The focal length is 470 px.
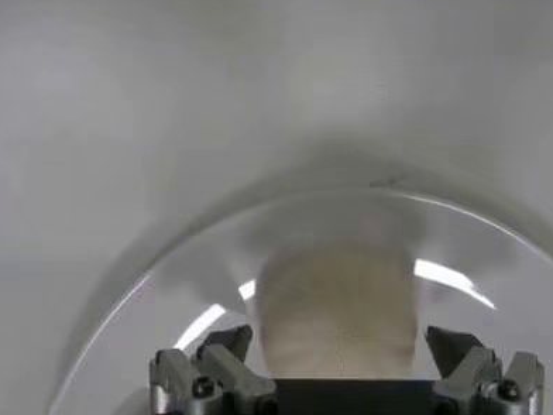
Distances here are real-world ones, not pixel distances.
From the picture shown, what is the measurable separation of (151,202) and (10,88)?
100 millimetres

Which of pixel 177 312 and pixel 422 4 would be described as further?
pixel 422 4

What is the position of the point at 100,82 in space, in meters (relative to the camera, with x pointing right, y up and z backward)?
(-0.097, 0.069, -0.272)

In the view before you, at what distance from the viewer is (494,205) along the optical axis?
0.261 meters

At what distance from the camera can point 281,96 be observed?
270 mm

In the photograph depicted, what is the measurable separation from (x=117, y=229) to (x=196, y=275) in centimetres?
5.8

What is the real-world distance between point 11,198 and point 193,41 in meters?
0.131

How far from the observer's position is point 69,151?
26.8 centimetres

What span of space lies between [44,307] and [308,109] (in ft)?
0.588

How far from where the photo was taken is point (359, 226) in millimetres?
239

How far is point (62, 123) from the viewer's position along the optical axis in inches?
10.64

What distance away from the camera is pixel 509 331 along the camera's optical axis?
24.1 cm

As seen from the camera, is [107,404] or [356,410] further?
[107,404]

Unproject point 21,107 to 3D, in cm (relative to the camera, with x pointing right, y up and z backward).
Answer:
(-13.9, 5.4, -27.1)

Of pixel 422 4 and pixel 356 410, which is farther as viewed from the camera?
pixel 422 4

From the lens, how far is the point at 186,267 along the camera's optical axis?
235 mm

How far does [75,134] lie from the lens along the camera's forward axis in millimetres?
269
